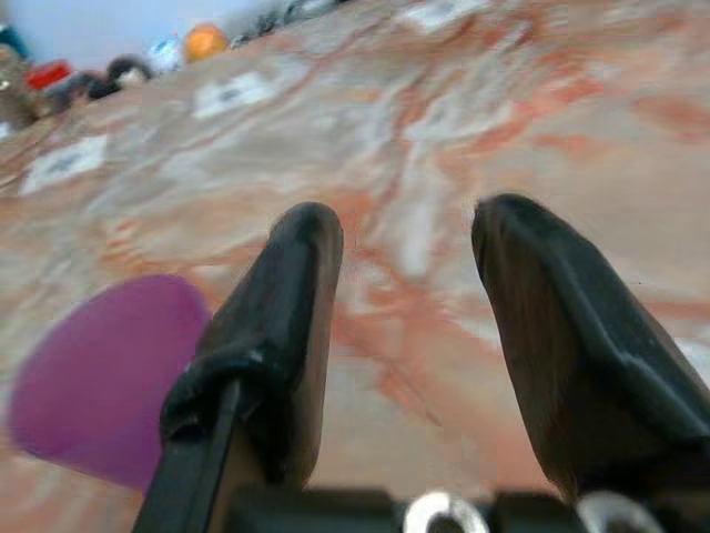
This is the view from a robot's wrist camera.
distance camera the point at column 555, row 185
(Unit: meters) 0.28 m
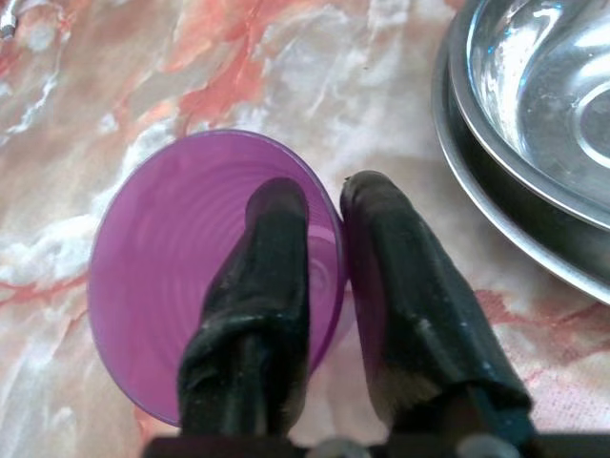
distance camera the point at column 91, row 416
(Unit: meters) 0.19 m
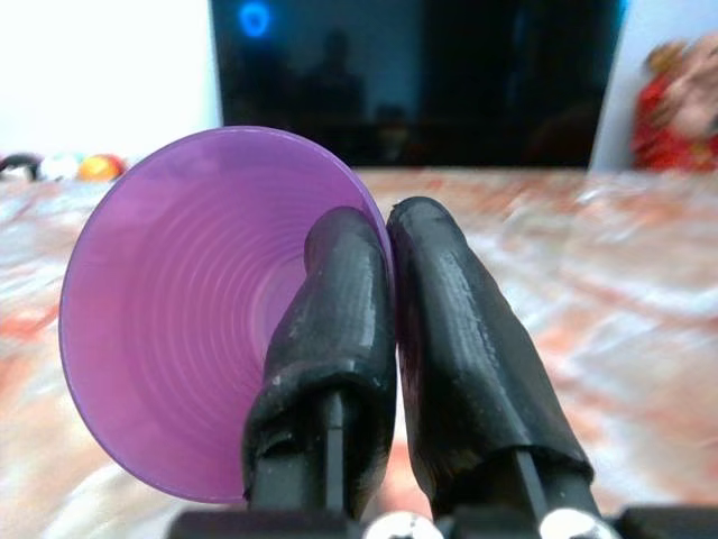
distance camera the point at column 248, row 327
(Unit: meters) 0.15 m
